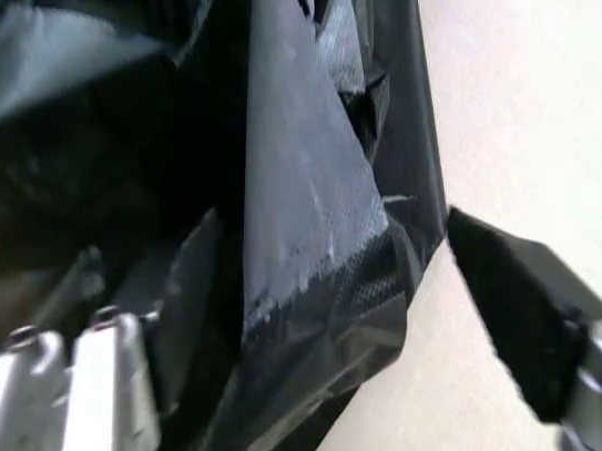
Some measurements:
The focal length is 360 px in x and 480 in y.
[request] How far is the surface at x=418, y=324 from the surface at x=539, y=187? Reply in plain English.
[reply] Measured in 3D, the distance from the surface at x=418, y=324 to the surface at x=539, y=187 is 10.0 centimetres.
[request] Say the depth of the surface at x=396, y=408. Reply in plain English.
[reply] The surface at x=396, y=408 appears at a camera distance of 27.1 centimetres.
[request] Where along the depth axis is the surface at x=447, y=348, counting from the camera? Reply in plain English.
[reply] The range from the camera to the surface at x=447, y=348 is 25.3 centimetres.
[request] Measure the straight-line distance from the surface at x=592, y=262 to the surface at x=585, y=222. Reply in plain English.
[reply] A string stretched from the surface at x=592, y=262 to the surface at x=585, y=222 would measure 1.9 centimetres.
[request] How far does the surface at x=539, y=187 lie from the point of view of this shot? Reply in plain English.
[reply] The surface at x=539, y=187 is at a depth of 22.4 centimetres.
[request] From the surface at x=477, y=112, how far is the surface at x=396, y=408? Reply in plain English.
[reply] Between the surface at x=477, y=112 and the surface at x=396, y=408, the distance is 16.7 centimetres.
